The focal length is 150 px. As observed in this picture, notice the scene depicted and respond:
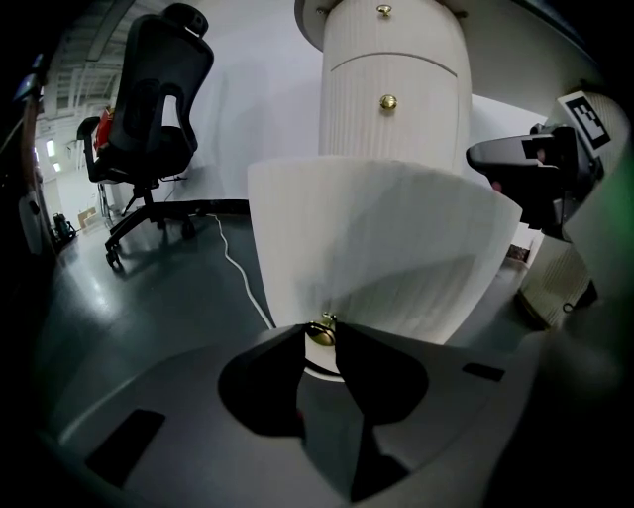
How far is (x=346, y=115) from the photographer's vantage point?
0.702 ft

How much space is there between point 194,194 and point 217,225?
0.48 meters

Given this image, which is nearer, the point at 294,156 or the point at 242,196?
the point at 294,156

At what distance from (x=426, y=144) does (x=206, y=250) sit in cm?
65.5

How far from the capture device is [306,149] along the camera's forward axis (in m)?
0.59

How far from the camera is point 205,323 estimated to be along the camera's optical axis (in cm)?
23.1

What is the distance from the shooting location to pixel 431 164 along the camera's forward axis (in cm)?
19.1

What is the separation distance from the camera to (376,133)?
19.8cm

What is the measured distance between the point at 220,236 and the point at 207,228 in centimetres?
16.9

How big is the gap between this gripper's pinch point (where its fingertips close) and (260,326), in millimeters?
191

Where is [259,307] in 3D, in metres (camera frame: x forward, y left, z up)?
(0.274, 0.118, -0.106)

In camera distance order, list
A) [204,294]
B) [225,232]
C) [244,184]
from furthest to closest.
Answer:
[244,184] > [225,232] > [204,294]

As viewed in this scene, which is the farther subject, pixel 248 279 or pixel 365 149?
pixel 248 279

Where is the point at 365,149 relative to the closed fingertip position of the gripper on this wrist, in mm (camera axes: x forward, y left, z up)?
(111, -72, 234)

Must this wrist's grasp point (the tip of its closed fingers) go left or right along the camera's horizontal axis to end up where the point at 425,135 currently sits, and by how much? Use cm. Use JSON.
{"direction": "right", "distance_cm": 16.4}

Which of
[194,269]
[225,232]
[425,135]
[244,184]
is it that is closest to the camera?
[425,135]

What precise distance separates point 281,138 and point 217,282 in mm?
670

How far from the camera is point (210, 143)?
654mm

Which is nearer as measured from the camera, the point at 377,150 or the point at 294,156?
the point at 377,150

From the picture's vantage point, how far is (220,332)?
0.726 ft

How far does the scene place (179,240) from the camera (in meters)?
0.52

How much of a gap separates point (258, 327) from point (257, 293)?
88mm

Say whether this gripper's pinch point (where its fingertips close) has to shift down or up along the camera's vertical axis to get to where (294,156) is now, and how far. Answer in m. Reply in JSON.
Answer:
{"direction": "up", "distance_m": 0.502}

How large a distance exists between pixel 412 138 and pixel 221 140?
95.6 cm

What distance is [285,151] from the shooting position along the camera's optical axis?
0.61 m

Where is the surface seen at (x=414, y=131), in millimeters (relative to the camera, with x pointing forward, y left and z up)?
(173, -153, 195)

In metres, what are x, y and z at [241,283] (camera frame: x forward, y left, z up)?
(0.336, 0.188, -0.072)
